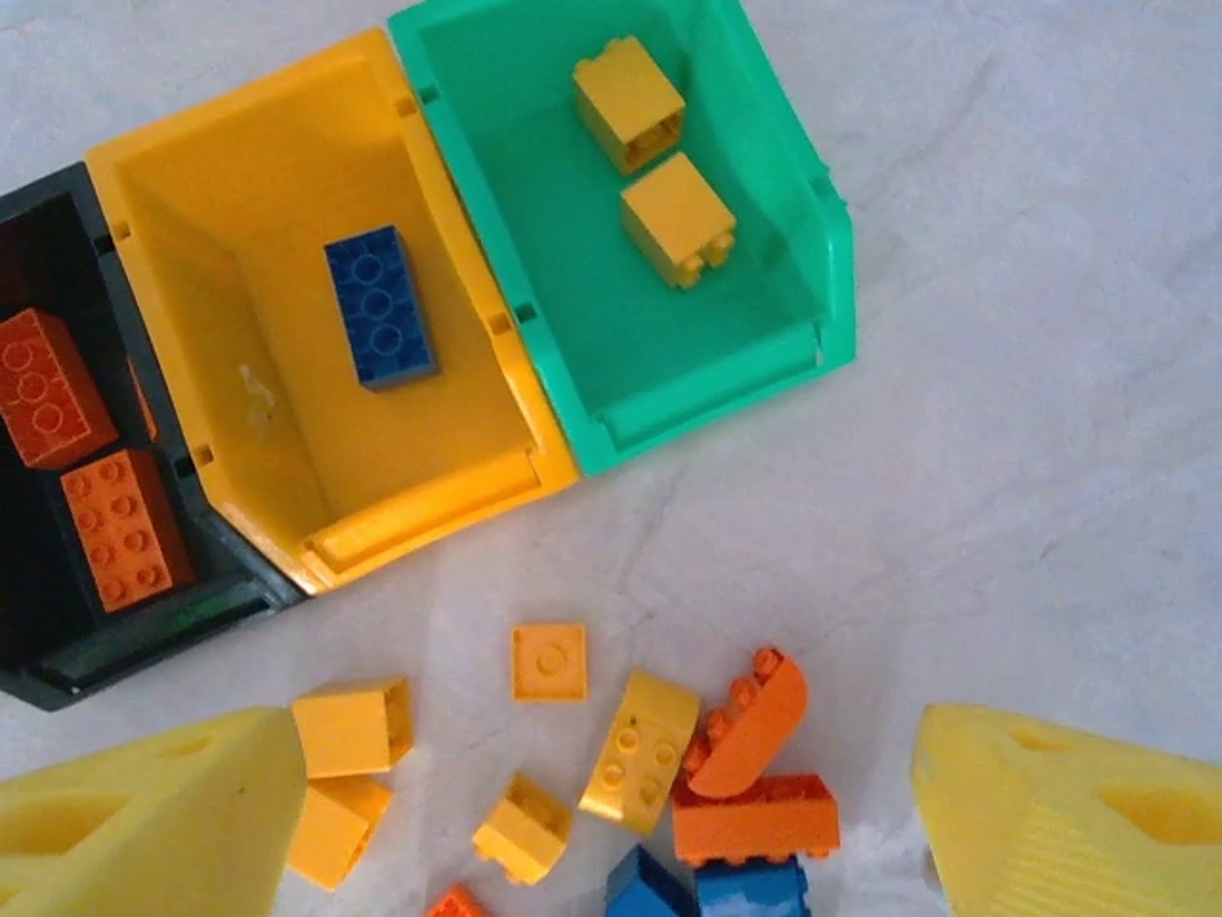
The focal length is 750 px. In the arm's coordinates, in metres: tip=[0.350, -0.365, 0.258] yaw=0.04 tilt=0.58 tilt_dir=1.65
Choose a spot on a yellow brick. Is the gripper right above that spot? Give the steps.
Yellow brick: pixel (676, 218)
Spot straight below the gripper: (615, 608)
Gap right in the picture: about 0.026 m
Gap up in the picture: about 0.160 m
Picture right, in the arm's axes = (cos(yaw), sin(yaw)) = (cos(0.04), sin(0.04)) = (0.999, 0.040)
Picture up, in the arm's axes = (-sin(yaw), cos(yaw)) = (-0.040, 0.999)
Move = gap right * picture right + gap up * picture up = 0.026 * (0.999, 0.040) + 0.160 * (-0.040, 0.999) = (0.020, 0.161) m
Goal = tip + move = (0.350, -0.365) + (0.020, 0.161) = (0.370, -0.204) m
Length of the move = sqrt(0.020^2 + 0.161^2) = 0.162 m
Lined up (within 0.02 m)? 0.162 >= 0.02, so no
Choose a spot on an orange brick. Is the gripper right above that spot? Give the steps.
Orange brick: pixel (787, 816)
Spot straight below the gripper: (615, 608)
Gap right in the picture: about 0.066 m
Gap up in the picture: about -0.078 m
Picture right, in the arm's axes = (cos(yaw), sin(yaw)) = (cos(0.04), sin(0.04)) = (0.999, 0.040)
Picture up, in the arm's axes = (-sin(yaw), cos(yaw)) = (-0.040, 0.999)
Move = gap right * picture right + gap up * picture up = 0.066 * (0.999, 0.040) + (-0.078) * (-0.040, 0.999) = (0.069, -0.075) m
Goal = tip + move = (0.350, -0.365) + (0.069, -0.075) = (0.419, -0.440) m
Length of the move = sqrt(0.069^2 + (-0.075)^2) = 0.102 m
Lined up (within 0.02 m)? 0.102 >= 0.02, so no
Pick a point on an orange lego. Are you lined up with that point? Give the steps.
Orange lego: pixel (749, 730)
Spot straight below the gripper: (615, 608)
Gap right in the picture: about 0.051 m
Gap up in the picture: about -0.045 m
Picture right, in the arm's axes = (cos(yaw), sin(yaw)) = (cos(0.04), sin(0.04)) = (0.999, 0.040)
Picture up, in the arm's axes = (-sin(yaw), cos(yaw)) = (-0.040, 0.999)
Move = gap right * picture right + gap up * picture up = 0.051 * (0.999, 0.040) + (-0.045) * (-0.040, 0.999) = (0.053, -0.043) m
Goal = tip + move = (0.350, -0.365) + (0.053, -0.043) = (0.403, -0.408) m
Length of the move = sqrt(0.053^2 + (-0.043)^2) = 0.068 m
Lined up (within 0.02 m)? 0.068 >= 0.02, so no
